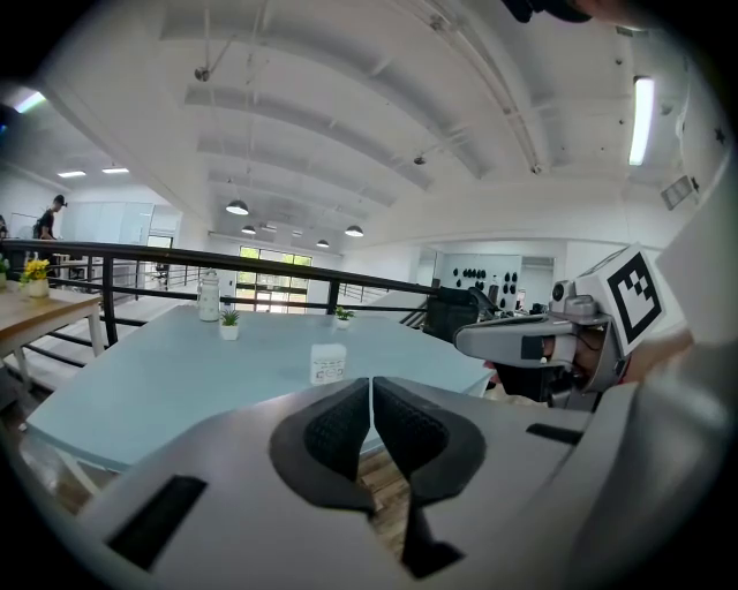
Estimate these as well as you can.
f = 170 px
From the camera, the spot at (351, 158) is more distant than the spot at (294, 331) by 2.8m.
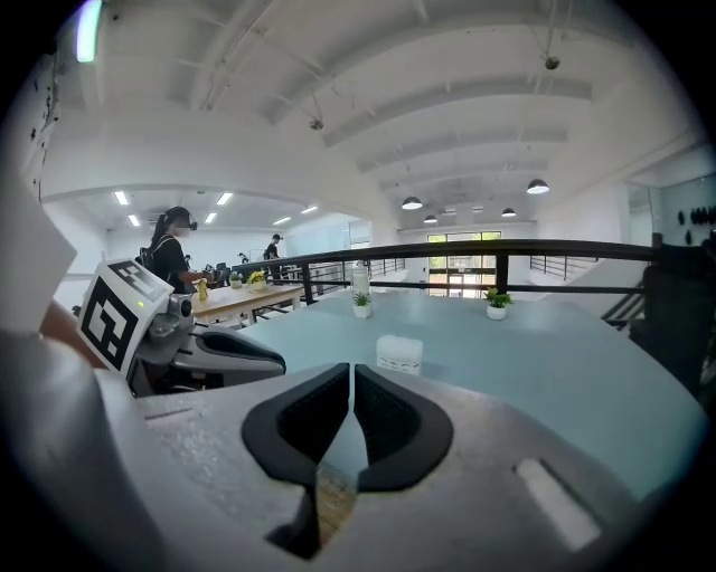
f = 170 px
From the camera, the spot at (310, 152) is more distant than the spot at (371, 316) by 2.5m.
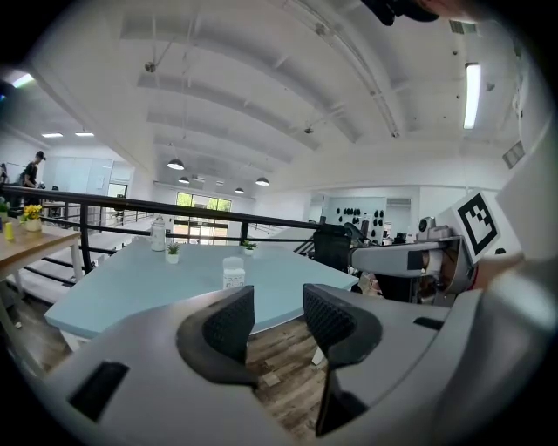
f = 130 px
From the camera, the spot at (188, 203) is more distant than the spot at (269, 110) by 2.7m.
